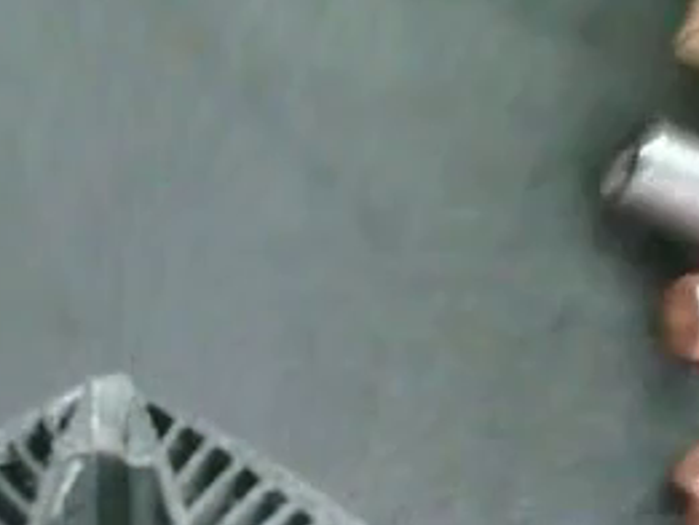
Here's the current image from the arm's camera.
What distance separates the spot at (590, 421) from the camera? 19.8 centimetres
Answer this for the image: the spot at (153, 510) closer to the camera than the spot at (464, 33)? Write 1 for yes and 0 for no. 1
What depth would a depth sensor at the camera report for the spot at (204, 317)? 19.3 centimetres
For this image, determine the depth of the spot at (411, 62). 21.2 centimetres
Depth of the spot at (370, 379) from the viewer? 19.5 centimetres
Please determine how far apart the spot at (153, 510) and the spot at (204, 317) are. 8.1 centimetres
